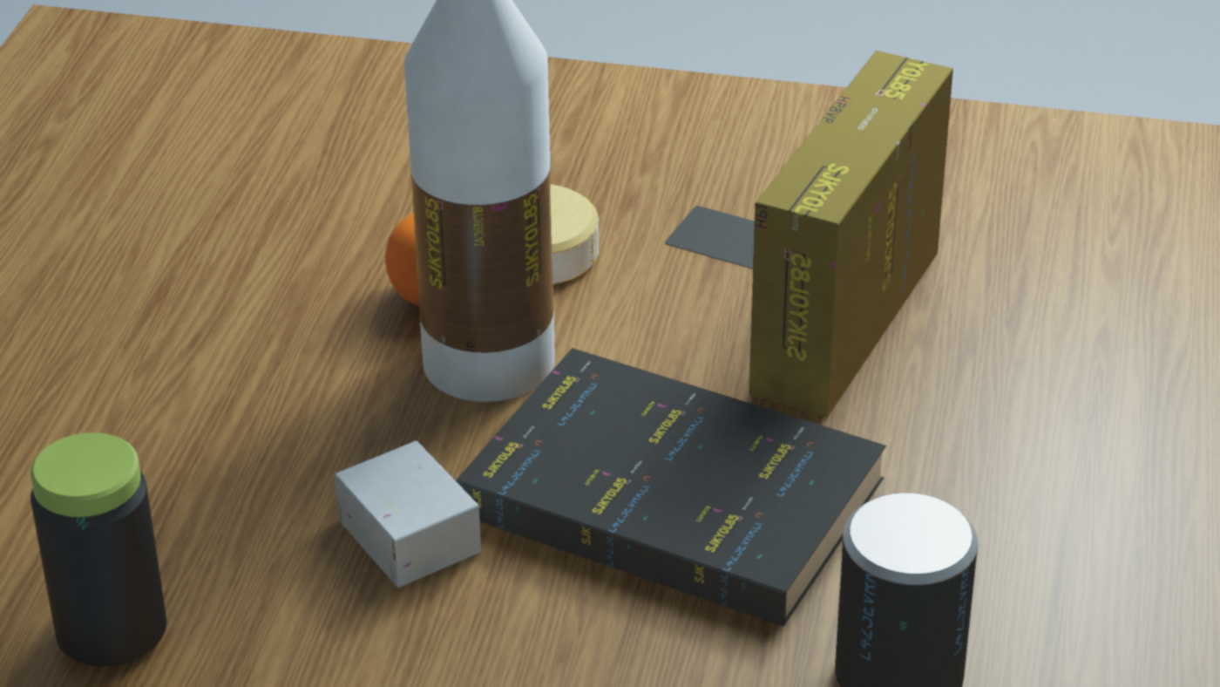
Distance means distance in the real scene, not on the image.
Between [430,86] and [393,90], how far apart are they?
17.77 inches

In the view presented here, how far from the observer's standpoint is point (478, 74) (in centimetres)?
155.4

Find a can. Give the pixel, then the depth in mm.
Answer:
(904, 594), 1400 mm

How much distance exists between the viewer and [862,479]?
1.588 metres

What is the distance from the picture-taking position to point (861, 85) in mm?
1717

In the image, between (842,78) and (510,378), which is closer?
(510,378)

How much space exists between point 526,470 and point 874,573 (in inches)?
11.01

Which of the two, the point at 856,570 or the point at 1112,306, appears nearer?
the point at 856,570

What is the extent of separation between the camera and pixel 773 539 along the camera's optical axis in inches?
60.80

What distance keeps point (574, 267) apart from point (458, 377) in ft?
0.489

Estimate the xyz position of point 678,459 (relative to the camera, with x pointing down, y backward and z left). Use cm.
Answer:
(7.2, -160.5, -4.2)

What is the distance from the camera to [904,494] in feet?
4.750

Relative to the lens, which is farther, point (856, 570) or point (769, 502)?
point (769, 502)

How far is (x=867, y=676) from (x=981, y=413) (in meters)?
0.291

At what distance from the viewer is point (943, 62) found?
351.6 centimetres

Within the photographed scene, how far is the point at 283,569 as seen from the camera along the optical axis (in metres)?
1.566

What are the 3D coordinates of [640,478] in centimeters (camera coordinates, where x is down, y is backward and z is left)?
(8.3, -159.0, -1.9)

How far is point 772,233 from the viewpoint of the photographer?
1614 mm
